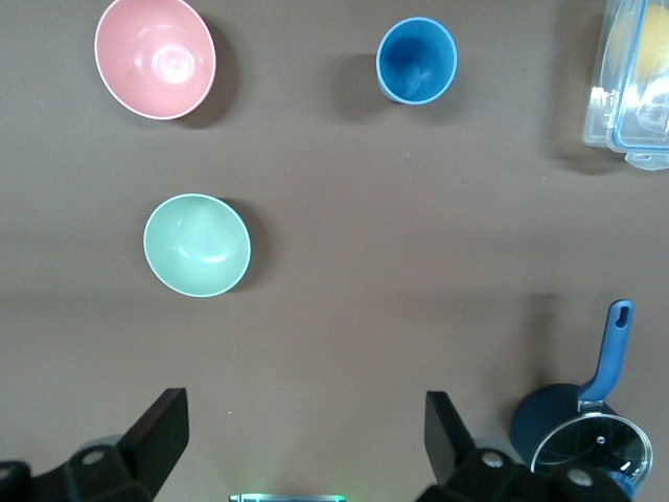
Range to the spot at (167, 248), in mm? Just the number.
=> 491
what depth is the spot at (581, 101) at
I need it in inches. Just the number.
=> 18.0
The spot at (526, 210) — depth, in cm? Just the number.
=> 49.0
